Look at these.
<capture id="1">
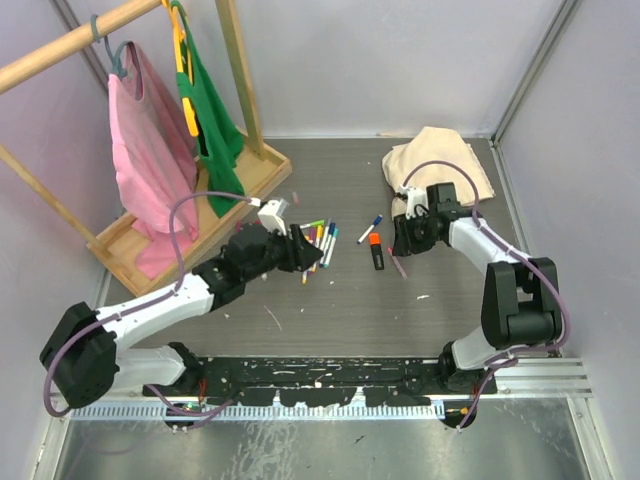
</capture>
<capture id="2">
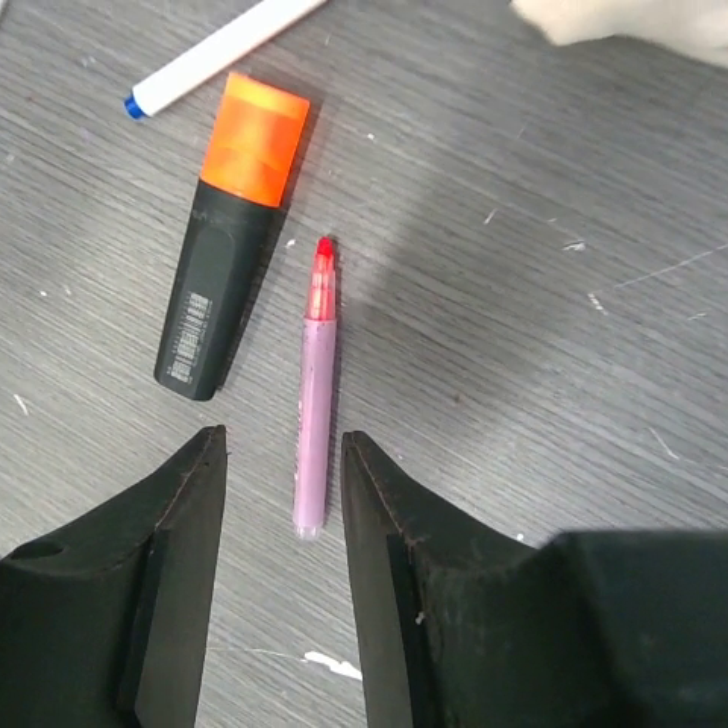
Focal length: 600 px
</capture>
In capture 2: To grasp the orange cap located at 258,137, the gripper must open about 1in.
